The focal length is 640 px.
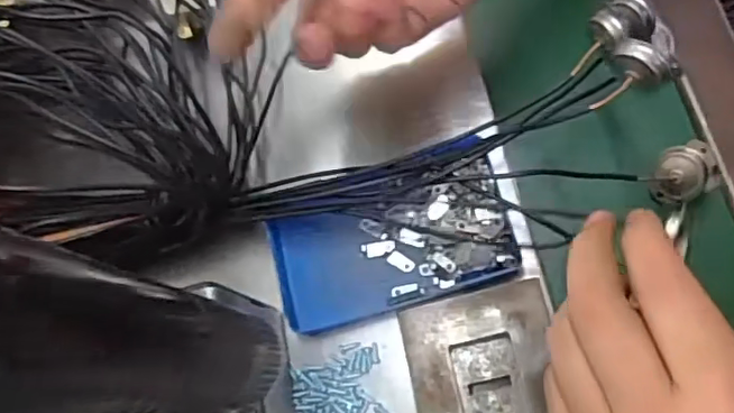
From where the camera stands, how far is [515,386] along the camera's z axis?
0.264 m

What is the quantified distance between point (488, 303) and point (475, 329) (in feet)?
0.041

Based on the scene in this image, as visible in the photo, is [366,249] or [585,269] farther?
[366,249]

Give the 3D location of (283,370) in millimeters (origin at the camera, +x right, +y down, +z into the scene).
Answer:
(-38, 78, 308)

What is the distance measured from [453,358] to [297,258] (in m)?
0.091

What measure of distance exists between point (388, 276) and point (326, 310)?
34 millimetres

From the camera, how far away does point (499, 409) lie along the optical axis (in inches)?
10.40

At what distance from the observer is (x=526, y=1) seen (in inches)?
15.55

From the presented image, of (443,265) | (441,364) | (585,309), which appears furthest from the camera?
(443,265)

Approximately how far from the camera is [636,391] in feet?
0.623

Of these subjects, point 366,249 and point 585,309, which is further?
point 366,249

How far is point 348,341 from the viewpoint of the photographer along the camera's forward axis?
12.03 inches

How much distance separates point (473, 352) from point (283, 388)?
9.3 centimetres

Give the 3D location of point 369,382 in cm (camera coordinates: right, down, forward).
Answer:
(0.3, 8.1, 29.7)

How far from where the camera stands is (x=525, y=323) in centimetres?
26.3

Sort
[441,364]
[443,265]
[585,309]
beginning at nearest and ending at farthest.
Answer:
[585,309], [441,364], [443,265]

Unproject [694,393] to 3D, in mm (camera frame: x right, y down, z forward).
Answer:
(98, 56, 182)

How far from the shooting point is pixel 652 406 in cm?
18.7

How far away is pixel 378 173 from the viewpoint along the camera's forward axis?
1.006 ft

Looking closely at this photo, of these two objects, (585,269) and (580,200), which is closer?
(585,269)

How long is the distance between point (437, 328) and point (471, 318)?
0.016 m

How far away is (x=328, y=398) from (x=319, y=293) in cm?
4.9

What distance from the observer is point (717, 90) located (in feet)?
1.080
